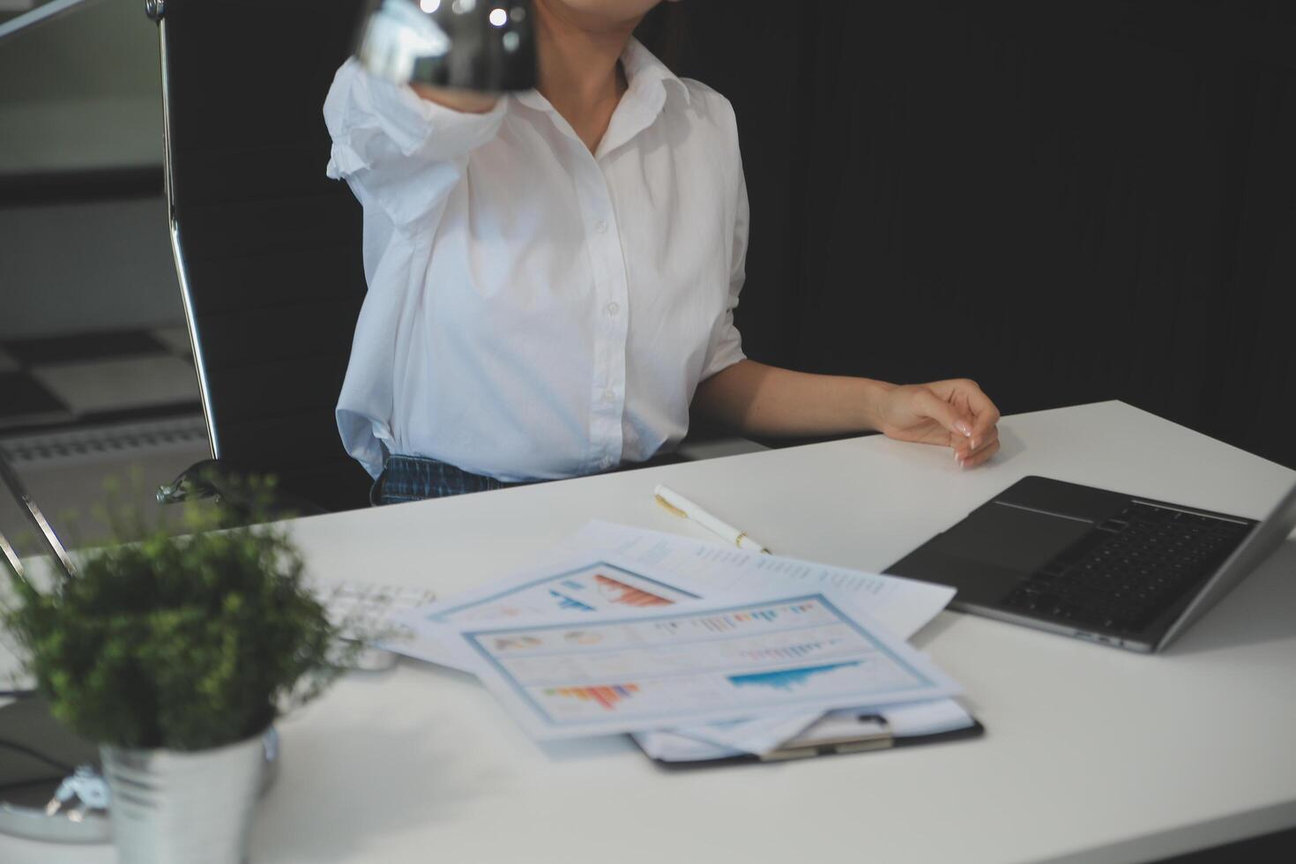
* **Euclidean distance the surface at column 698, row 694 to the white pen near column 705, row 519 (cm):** 33
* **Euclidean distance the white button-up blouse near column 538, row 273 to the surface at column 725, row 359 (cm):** 34
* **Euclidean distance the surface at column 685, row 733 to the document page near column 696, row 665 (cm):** 8
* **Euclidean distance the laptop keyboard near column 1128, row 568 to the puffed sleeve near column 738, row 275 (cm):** 77
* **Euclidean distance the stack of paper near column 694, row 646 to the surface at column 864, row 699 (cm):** 14
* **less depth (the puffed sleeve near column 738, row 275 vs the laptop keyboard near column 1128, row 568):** laptop keyboard
